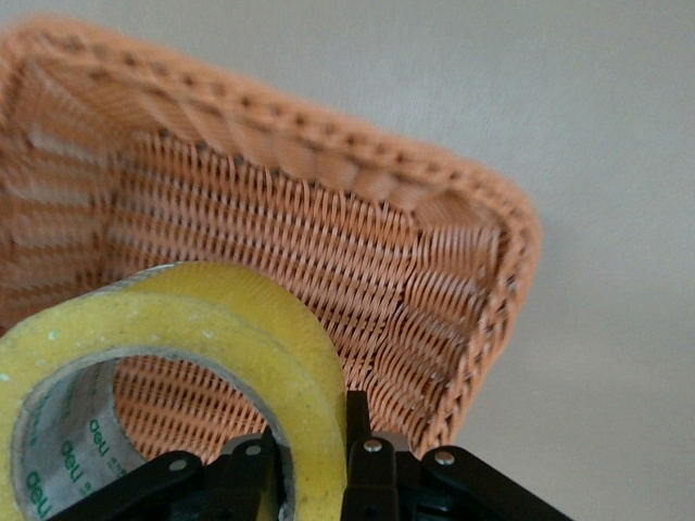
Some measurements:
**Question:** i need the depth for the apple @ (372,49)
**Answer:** I don't see any apple in this image.

**Question:** Any tape in view? True or false?
**Answer:** True

